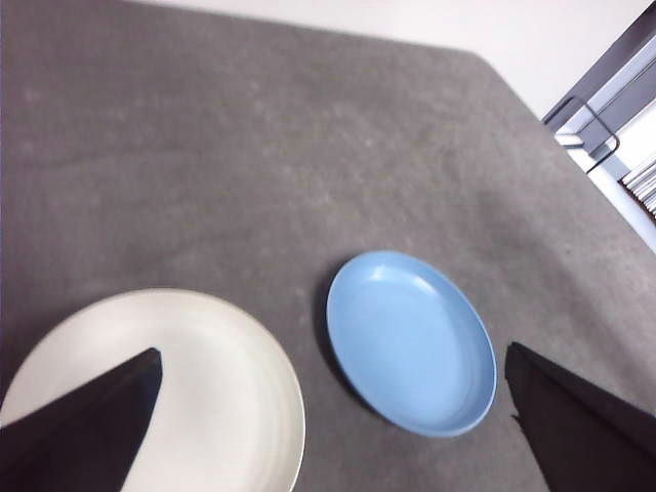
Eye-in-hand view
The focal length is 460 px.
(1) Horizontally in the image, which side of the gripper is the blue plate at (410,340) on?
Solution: right
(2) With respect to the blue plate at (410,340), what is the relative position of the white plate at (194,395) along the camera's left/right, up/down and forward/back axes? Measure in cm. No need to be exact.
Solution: 19cm left; 2cm down; 13cm back
